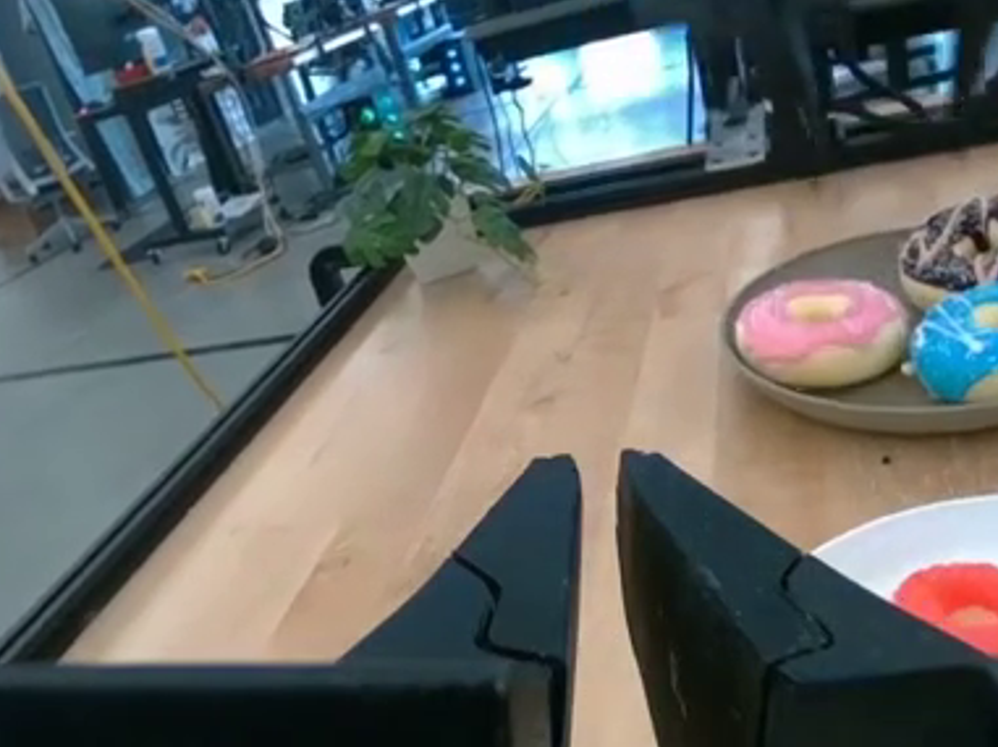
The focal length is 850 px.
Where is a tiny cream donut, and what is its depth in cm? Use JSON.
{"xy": [821, 328], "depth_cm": 41.6}
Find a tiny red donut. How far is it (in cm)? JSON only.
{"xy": [970, 601], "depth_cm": 26.7}
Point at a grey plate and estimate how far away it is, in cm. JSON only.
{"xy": [889, 407], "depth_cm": 39.1}
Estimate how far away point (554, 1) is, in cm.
135.9
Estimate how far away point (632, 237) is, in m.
0.708
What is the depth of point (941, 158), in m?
0.680
